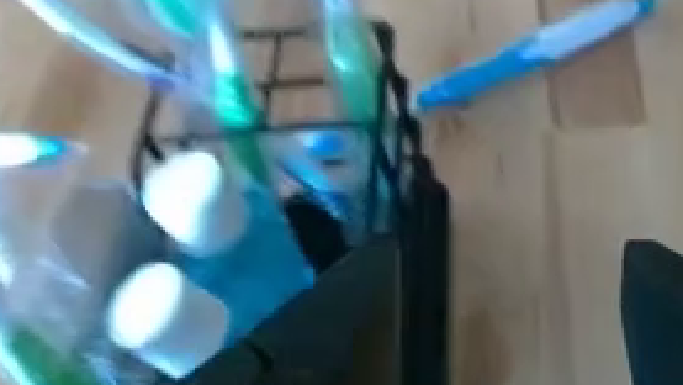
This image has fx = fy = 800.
<question>Depth of point (654, 82) from the viewer?</question>
<answer>0.33 metres</answer>
<question>From where this photo was taken, how far away is point (548, 136)?</question>
<answer>0.33 metres</answer>
<question>Seen from the camera, which is farther off, point (479, 262) or point (395, 262)?</question>
<answer>point (479, 262)</answer>
